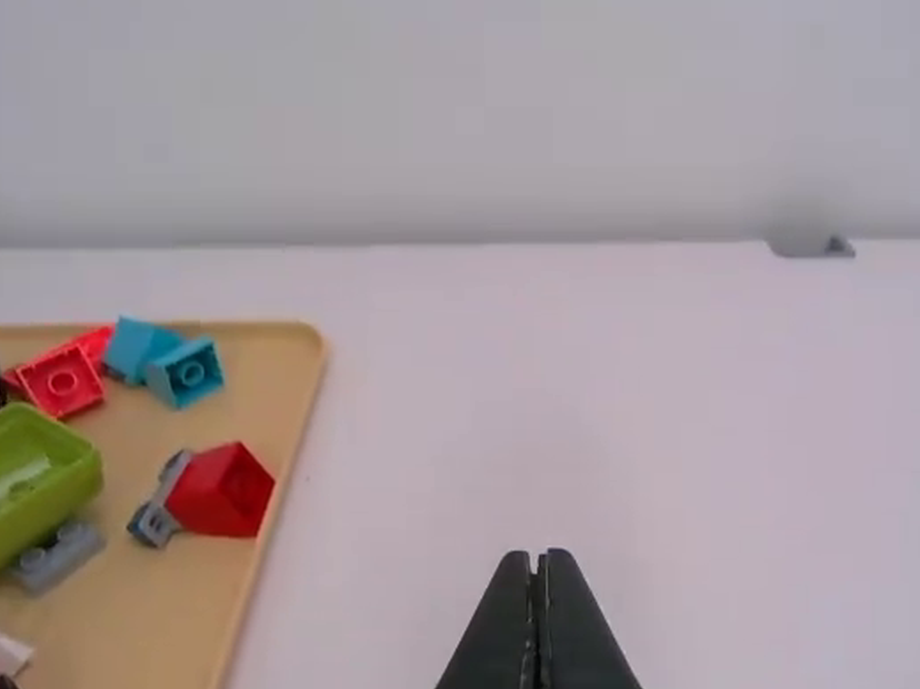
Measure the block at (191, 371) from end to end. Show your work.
Real span ≈ 3.9 cm
Opposite edges: (152, 392), (217, 358)
Apparent span = sqrt((217 - 152)^2 + (392 - 358)^2) = 73 px
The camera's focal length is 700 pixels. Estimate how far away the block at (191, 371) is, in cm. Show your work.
Depth = focal length * real span / apparent span = 700 * 3.9 / 73 = 37.4 cm
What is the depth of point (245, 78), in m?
0.500
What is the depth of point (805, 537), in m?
0.321
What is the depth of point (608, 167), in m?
0.554
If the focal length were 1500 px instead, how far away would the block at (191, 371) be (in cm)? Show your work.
Depth = focal length * real span / apparent span = 1500 * 3.9 / 73 = 80.1 cm
